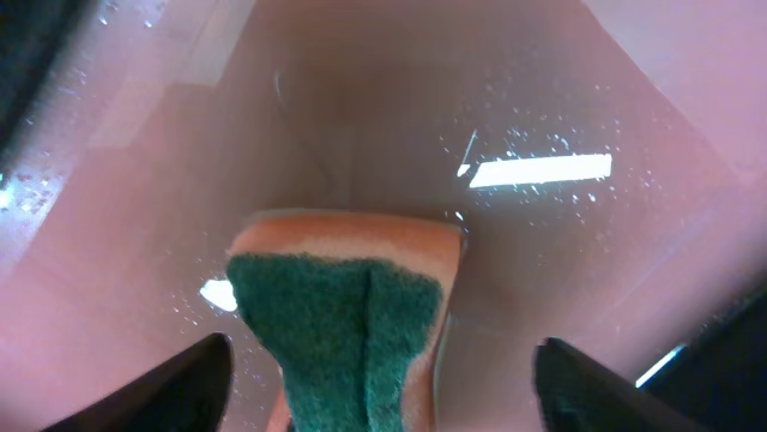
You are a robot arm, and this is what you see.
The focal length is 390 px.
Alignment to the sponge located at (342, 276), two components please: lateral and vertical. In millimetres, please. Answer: left by 8, up by 27
